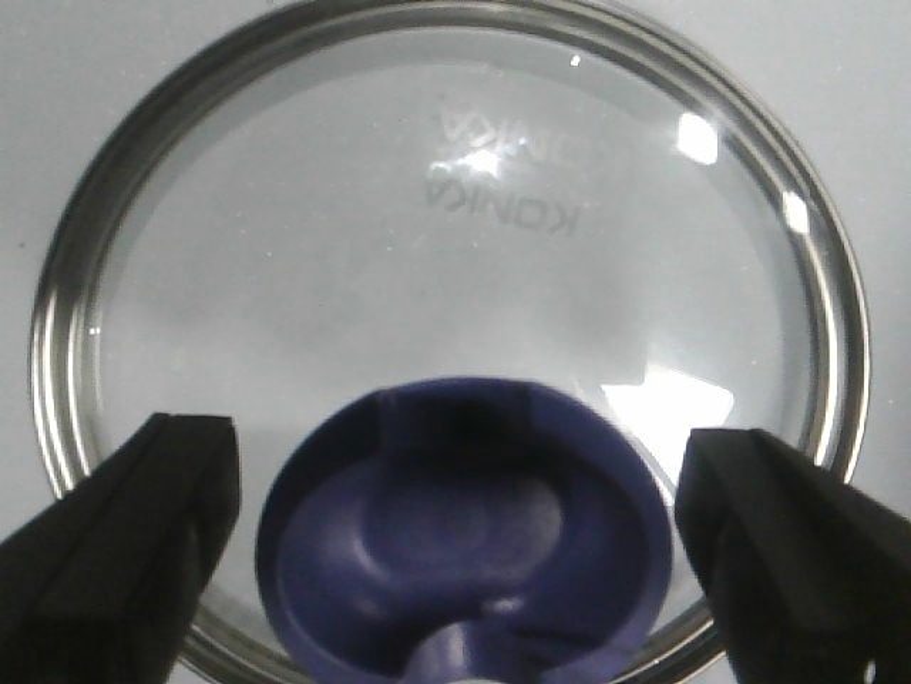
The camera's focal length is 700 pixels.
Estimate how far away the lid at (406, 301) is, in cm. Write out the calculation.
True span ≈ 17.4 cm
Edges: (42, 440), (799, 153)
Span in the image = √((799 - 42)² + (440 - 153)²) = 810 px
Depth = focal length · true span / span in the image = 700 · 17.4 / 810 = 15.0 cm
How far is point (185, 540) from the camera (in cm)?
8.5
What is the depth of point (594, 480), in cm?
10.5
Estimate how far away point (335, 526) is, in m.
0.105
